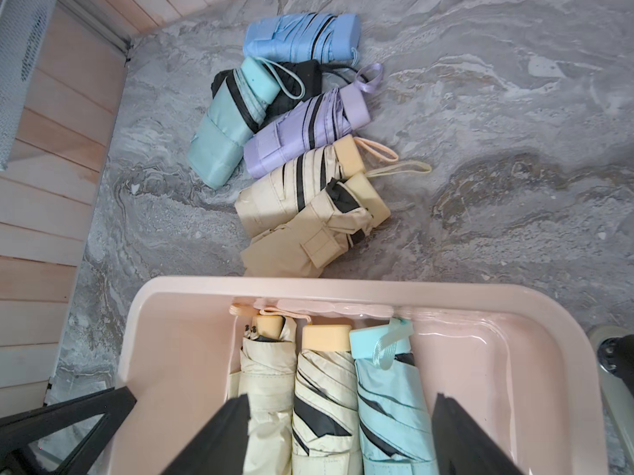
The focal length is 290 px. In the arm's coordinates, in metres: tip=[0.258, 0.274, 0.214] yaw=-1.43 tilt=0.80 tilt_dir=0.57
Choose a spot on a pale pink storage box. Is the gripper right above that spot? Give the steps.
Pale pink storage box: at (500, 345)
Going straight down, the gripper lands at: (426, 357)
Error right in the picture ~ 0.062 m
Error up in the picture ~ 0.011 m
Picture right, in the arm's axes = (cos(yaw), sin(yaw)) = (cos(-1.43), sin(-1.43)) = (0.140, -0.990)
Picture up, in the arm's axes = (-sin(yaw), cos(yaw)) = (0.990, 0.140)
Move = error right * picture right + error up * picture up = 0.062 * (0.140, -0.990) + 0.011 * (0.990, 0.140) = (0.020, -0.060) m
Target = tip + move = (0.258, 0.274) + (0.020, -0.060) = (0.278, 0.214) m
Length of the move = sqrt(0.020**2 + (-0.060)**2) = 0.063 m
Lined up (within 0.02 m)? 0.063 >= 0.02, so no
